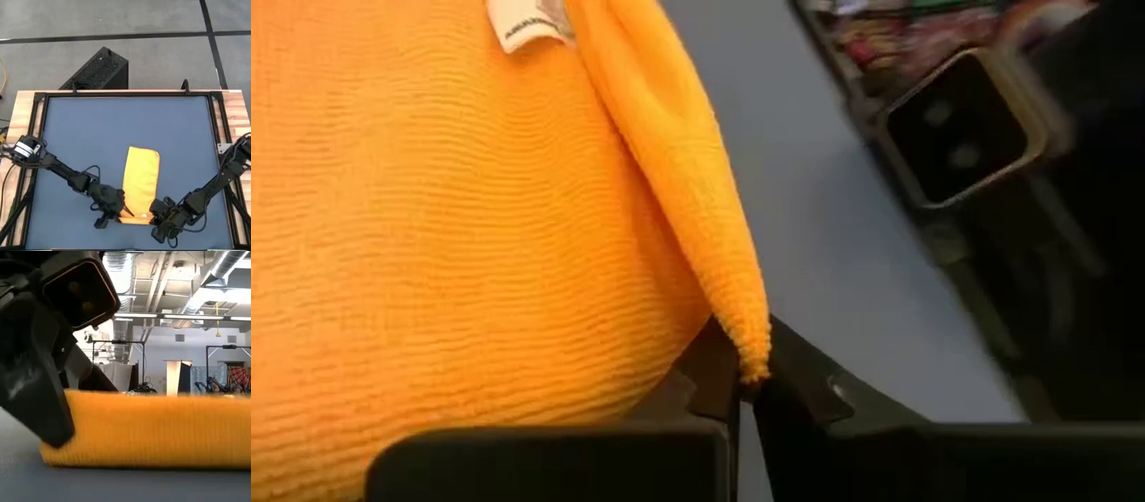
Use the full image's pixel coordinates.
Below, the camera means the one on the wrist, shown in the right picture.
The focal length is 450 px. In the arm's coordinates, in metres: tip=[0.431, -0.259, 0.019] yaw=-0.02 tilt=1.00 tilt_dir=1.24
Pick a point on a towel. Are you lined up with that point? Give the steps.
Towel: at (434, 239)
Spot straight below the gripper: (708, 358)
Offset right in the image ≈ -0.072 m
Offset up in the image ≈ 0.016 m
Image right, in the arm's axes = (cos(yaw), sin(yaw)) = (cos(-0.02), sin(-0.02)) = (1.000, -0.020)
Image up, in the arm's axes = (-sin(yaw), cos(yaw)) = (0.020, 1.000)
Move = offset right × image right + offset up × image up = -0.072 × (1.000, -0.020) + 0.016 × (0.020, 1.000) = (-0.072, 0.017) m
New position = tip + move = (0.431, -0.259) + (-0.072, 0.017) = (0.359, -0.242) m
Length of the move = √((-0.072)² + 0.017²) = 0.074 m
Lined up (within 0.02 m)? 0.074 ≥ 0.02, so no
